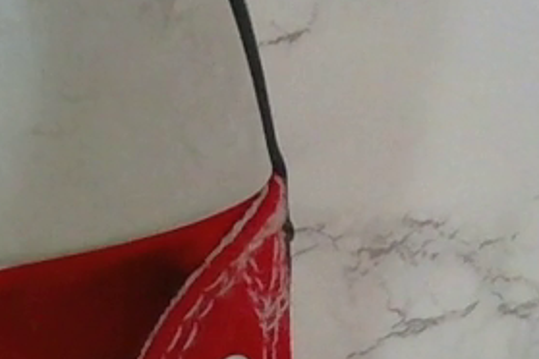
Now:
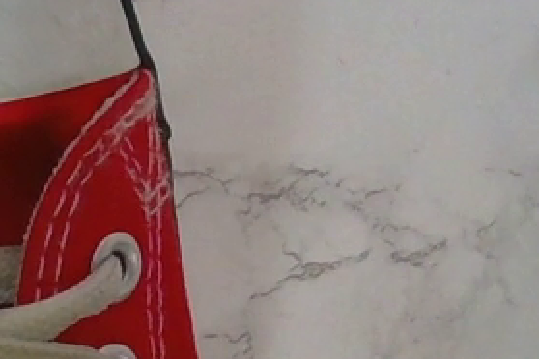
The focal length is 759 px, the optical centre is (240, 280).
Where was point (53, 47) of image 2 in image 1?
[185, 178]
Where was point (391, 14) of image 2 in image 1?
[531, 48]
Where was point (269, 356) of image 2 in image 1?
out of view
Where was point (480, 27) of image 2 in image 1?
out of view
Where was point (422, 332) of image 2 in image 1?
out of view
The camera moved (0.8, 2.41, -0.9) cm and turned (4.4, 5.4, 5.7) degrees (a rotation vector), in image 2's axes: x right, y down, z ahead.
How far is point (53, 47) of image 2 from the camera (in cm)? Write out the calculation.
Match in image 1: (185, 178)
Lens distortion: small
Corrected for the turn = (185, 178) rotated by (-4.4, -5.4, -5.7) degrees = (106, 245)
Parallax in y = 245 - 47 = 198 px
Pixels from centre = 245 - 280 = -35 px
Depth = (focal length · move down - pixels from centre · move ahead) / parallax = (759 · 2.41 - (-35) · (-0.9)) / 198 = (1829.19 - 31.5) / 198 = 1797.69 / 198 = 9.1 cm
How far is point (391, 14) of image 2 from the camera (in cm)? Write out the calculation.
Match in image 1: (531, 48)
Lens distortion: small
Corrected for the turn = (531, 48) rotated by (-4.4, -5.4, -5.7) degrees = (426, 93)
Parallax in y = 93 - 14 = 79 px
Pixels from centre = 93 - 280 = -187 px
Depth = (focal length · move down - pixels from centre · move ahead) / parallax = (759 · 2.41 - (-187) · (-0.9)) / 79 = (1829.19 - 168.3) / 79 = 1660.89 / 79 = 21.0 cm
